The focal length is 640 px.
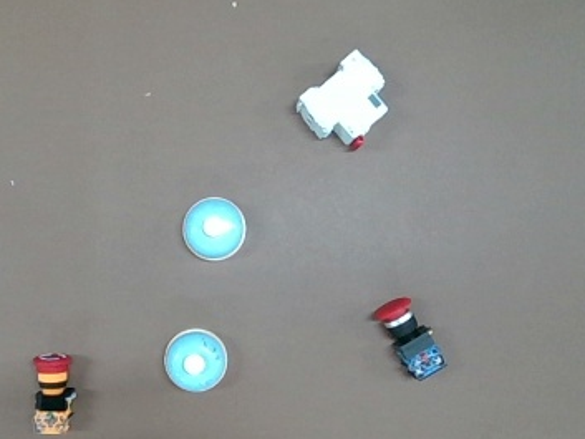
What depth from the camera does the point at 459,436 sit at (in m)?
0.665

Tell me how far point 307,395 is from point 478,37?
0.404 metres

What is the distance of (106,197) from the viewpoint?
649 mm

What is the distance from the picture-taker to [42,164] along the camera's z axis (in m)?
0.645

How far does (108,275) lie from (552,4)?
20.88 inches

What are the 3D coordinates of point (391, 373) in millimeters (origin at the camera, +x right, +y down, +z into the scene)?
(100, 158, 664)

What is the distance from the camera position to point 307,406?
0.652 meters

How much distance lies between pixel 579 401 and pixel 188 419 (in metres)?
0.400

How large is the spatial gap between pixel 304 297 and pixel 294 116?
185mm

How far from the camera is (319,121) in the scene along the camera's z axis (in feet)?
2.112

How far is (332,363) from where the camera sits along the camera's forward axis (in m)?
0.658

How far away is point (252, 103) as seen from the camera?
0.674m

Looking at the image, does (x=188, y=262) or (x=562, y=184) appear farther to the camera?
(x=562, y=184)

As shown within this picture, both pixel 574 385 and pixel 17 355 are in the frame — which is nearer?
pixel 17 355

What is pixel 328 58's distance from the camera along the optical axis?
2.251 ft

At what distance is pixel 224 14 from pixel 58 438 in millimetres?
471

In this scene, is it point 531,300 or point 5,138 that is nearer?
point 5,138

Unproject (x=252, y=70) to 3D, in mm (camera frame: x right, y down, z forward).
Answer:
(-43, -152, 677)

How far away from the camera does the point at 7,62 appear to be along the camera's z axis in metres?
0.650

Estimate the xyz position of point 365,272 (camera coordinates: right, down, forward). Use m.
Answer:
(0.073, 0.055, 0.670)

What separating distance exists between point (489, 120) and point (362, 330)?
0.821 feet
